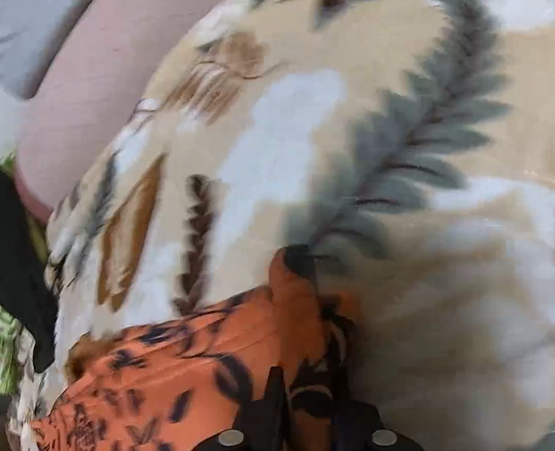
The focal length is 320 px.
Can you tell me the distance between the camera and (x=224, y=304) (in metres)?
0.16

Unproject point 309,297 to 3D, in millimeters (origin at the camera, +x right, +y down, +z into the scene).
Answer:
(11, 24, 106)

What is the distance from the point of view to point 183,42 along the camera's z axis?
1.053 ft

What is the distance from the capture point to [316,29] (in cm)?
22.7

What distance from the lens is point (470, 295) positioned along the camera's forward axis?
0.324 ft

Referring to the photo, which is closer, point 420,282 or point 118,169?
point 420,282

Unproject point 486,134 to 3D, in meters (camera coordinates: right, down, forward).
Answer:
(0.089, -0.045, 0.116)

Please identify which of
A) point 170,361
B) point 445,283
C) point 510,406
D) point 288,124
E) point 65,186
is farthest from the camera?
point 65,186

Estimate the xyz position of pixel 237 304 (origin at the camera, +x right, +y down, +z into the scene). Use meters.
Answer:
(-0.019, 0.037, 0.147)

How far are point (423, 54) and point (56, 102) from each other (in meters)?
0.48

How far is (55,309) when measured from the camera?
0.44 metres

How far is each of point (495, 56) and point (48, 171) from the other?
0.58 meters

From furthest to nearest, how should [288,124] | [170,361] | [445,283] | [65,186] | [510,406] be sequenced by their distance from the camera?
[65,186], [288,124], [170,361], [445,283], [510,406]

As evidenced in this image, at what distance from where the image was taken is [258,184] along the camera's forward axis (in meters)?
0.20

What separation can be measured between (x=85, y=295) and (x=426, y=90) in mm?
410

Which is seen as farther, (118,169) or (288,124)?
(118,169)

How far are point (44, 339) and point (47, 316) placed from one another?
0.129ft

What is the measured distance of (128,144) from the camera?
1.176 feet

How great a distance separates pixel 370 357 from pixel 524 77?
15.2 cm

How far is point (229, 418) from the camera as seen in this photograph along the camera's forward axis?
0.392ft

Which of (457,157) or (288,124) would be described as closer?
(457,157)

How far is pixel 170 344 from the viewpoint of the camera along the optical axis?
6.60 inches

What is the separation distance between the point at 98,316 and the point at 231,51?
0.31 metres
